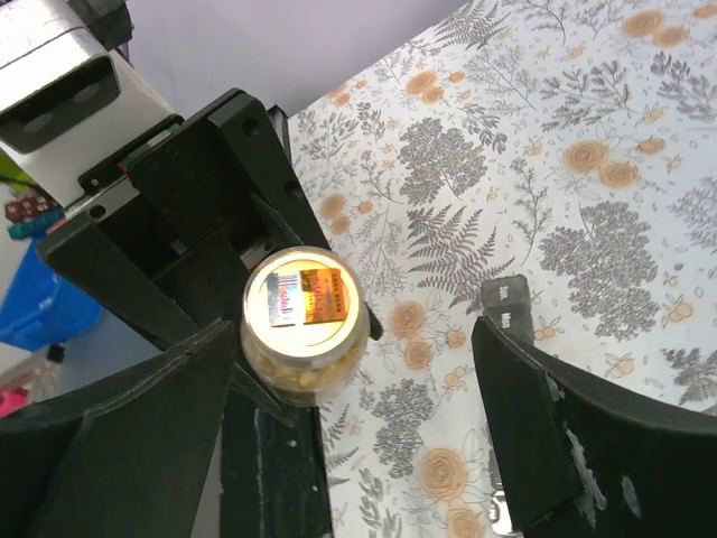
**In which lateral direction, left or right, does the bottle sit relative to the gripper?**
left

